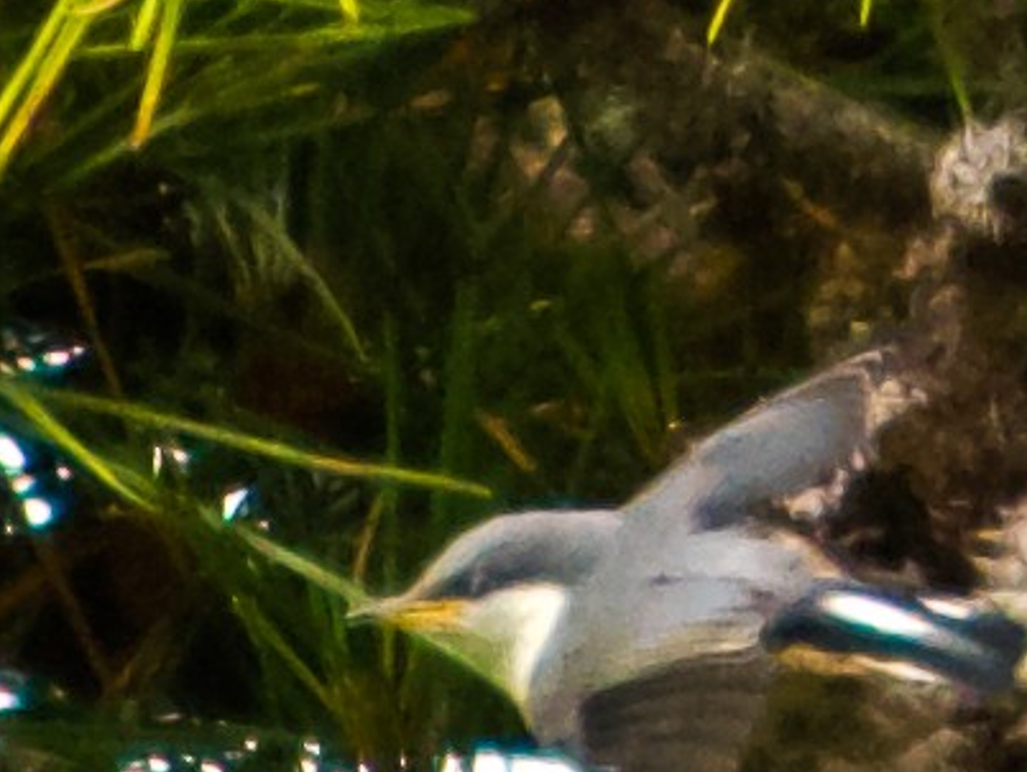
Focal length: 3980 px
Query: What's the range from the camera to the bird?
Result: 58.2 cm
